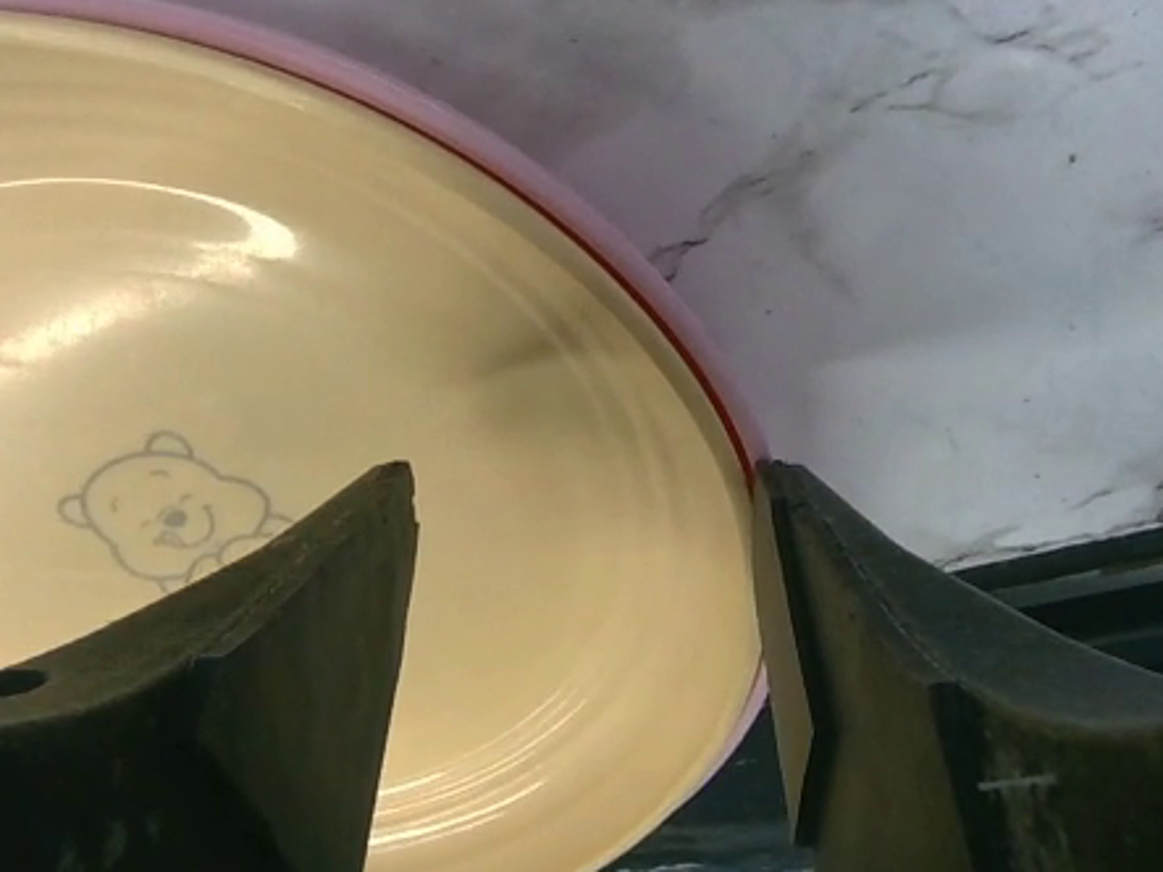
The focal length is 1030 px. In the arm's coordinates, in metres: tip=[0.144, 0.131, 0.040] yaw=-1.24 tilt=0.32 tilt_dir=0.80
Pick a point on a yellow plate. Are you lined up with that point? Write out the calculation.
Yellow plate: pixel (127, 287)
Going straight down, the gripper lands at: (610, 410)
Error right in the picture ≈ -0.080 m
Error up in the picture ≈ 0.018 m
Picture right, in the arm's axes = (cos(yaw), sin(yaw)) = (cos(-1.24), sin(-1.24)) = (0.325, -0.946)
Picture up, in the arm's axes = (-sin(yaw), cos(yaw)) = (0.946, 0.325)
Move = error right × picture right + error up × picture up = -0.080 × (0.325, -0.946) + 0.018 × (0.946, 0.325) = (-0.009, 0.082) m
New position = tip + move = (0.144, 0.131) + (-0.009, 0.082) = (0.135, 0.213) m
Length of the move = √((-0.009)² + 0.082²) = 0.082 m
Lined up (within 0.02 m)? 0.082 ≥ 0.02, so no
